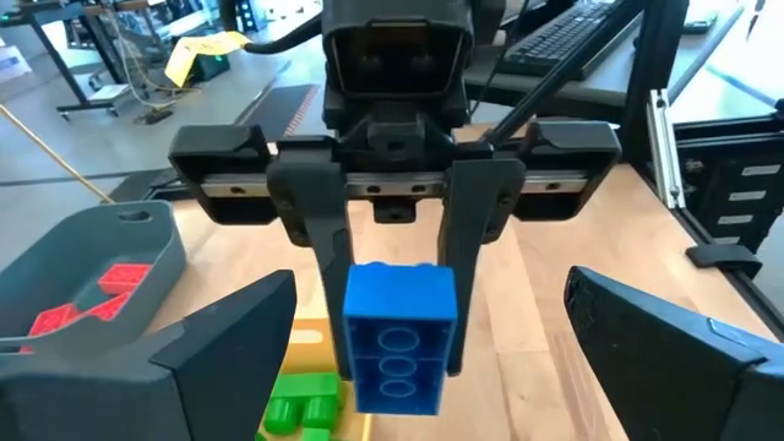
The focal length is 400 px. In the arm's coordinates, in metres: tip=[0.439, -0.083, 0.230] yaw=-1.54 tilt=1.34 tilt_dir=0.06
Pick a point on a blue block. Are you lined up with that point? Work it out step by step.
Blue block: at (401, 301)
Going straight down, the gripper lands at: (433, 309)
Error right in the image ≈ -0.009 m
Error up in the image ≈ 0.002 m
Image right, in the arm's axes = (cos(yaw), sin(yaw)) = (cos(-1.54), sin(-1.54)) = (0.031, -1.000)
Image up, in the arm's axes = (-sin(yaw), cos(yaw)) = (1.000, 0.031)
Move = error right * image right + error up * image up = -0.009 * (0.031, -1.000) + 0.002 * (1.000, 0.031) = (0.002, 0.009) m
New position = tip + move = (0.439, -0.083) + (0.002, 0.009) = (0.441, -0.074) m
Distance to move = sqrt(0.002^2 + 0.009^2) = 0.009 m
Lined up (within 0.02 m)? 0.009 < 0.02, so yes
